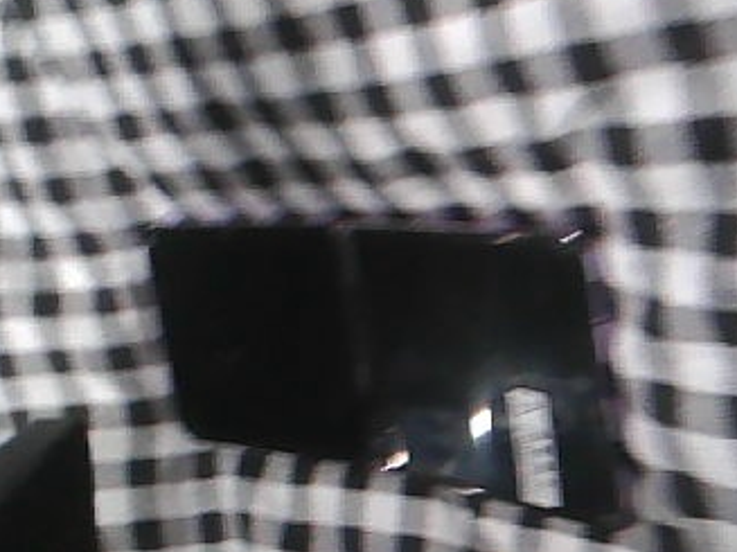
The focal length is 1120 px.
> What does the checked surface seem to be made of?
Woven fabric
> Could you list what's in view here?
There is a glossy black rectangular object on a black and white checkered cloth, with a dark shape at the lower left edge.
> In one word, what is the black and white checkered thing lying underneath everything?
Cloth
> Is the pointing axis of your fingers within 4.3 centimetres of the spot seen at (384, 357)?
No.
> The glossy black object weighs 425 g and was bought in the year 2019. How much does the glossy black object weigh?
425 g
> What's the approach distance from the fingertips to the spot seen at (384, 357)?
17.2 centimetres.
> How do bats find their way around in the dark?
Many bats use echolocation, making high-pitched sounds and listening for the echoes.
